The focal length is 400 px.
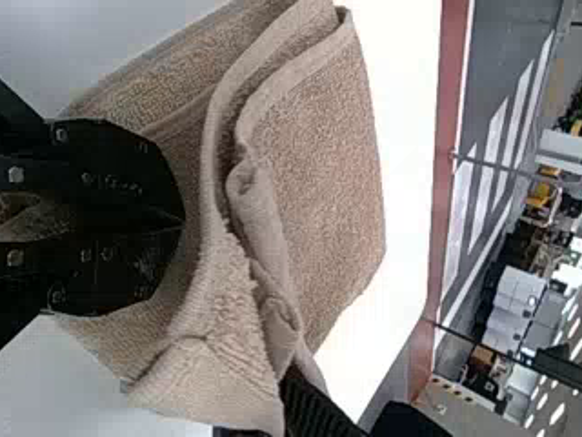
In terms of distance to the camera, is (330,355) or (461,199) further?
(461,199)

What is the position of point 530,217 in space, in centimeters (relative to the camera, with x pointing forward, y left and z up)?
(814.3, -511.7, 2.0)

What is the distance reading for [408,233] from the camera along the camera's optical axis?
0.541 m

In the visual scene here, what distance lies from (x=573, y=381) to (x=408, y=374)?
180.8cm

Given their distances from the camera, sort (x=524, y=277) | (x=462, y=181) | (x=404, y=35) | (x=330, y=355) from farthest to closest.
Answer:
(x=524, y=277) > (x=462, y=181) > (x=330, y=355) > (x=404, y=35)

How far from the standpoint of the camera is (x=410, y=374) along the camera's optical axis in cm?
505.2

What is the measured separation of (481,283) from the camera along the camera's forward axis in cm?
769.1

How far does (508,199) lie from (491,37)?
179.20 inches

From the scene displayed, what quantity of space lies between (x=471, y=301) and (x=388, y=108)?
8.058 m

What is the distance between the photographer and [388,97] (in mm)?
362

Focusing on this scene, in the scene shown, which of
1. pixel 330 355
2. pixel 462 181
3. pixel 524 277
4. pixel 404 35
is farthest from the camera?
pixel 524 277

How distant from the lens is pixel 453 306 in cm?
601.0

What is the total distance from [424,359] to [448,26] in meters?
4.645

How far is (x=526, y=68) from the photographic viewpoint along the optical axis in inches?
182.29

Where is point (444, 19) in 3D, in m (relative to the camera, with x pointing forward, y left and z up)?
(2.342, -0.939, 1.217)

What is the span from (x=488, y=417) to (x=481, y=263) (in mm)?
2518

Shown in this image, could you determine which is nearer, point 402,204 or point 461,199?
point 402,204

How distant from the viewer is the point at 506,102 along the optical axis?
4.364 metres

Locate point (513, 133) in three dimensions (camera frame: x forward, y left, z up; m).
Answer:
(5.207, -3.045, 1.157)

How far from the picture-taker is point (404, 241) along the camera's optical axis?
1.761ft

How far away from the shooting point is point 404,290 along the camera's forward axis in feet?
2.029

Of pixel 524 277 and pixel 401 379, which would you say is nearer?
pixel 401 379

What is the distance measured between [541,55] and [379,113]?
614.3cm
